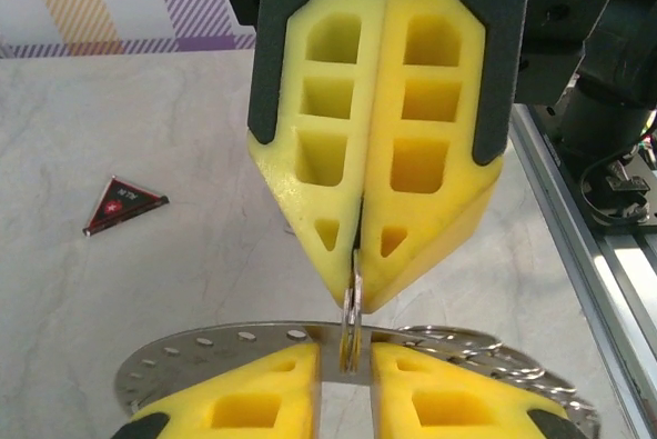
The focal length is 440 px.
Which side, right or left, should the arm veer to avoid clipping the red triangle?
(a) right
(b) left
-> a
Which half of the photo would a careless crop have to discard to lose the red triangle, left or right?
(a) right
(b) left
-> b
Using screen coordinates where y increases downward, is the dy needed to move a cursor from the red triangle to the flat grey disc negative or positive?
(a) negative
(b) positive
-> b
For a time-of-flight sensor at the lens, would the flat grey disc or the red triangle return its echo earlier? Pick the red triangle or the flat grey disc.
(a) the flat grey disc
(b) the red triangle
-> a
